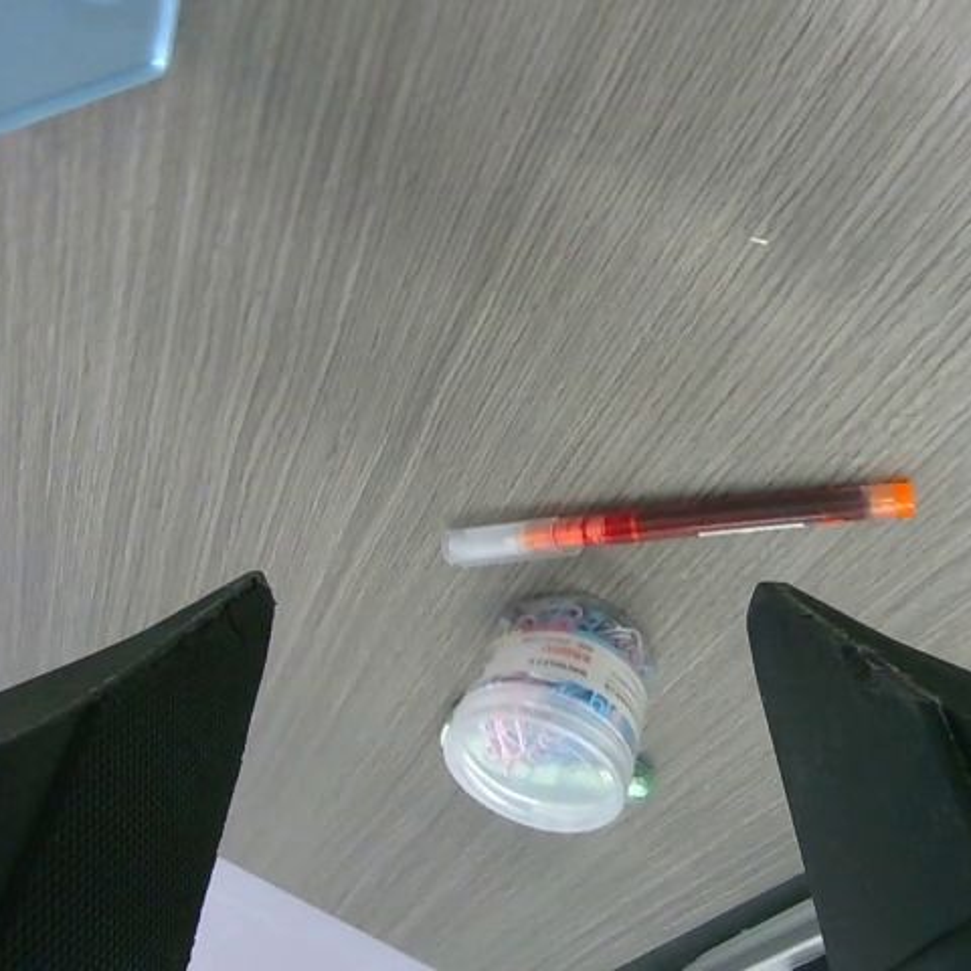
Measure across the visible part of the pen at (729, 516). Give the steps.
True span ≈ 14.2 cm
Edges: (443, 549), (915, 496)
Span in pixels = √((915 - 443)² + (549 - 496)²) = 475 px
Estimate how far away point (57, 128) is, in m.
0.219
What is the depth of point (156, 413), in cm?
27.3
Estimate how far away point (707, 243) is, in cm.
19.1
